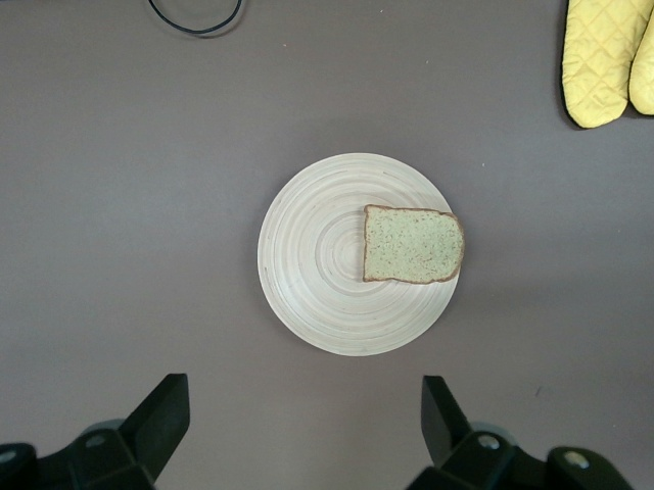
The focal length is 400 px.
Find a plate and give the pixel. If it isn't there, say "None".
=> (x=317, y=276)
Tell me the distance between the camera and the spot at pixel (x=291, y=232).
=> 0.599 meters
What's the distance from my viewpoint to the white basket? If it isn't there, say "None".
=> None
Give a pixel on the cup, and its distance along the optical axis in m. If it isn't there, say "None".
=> None
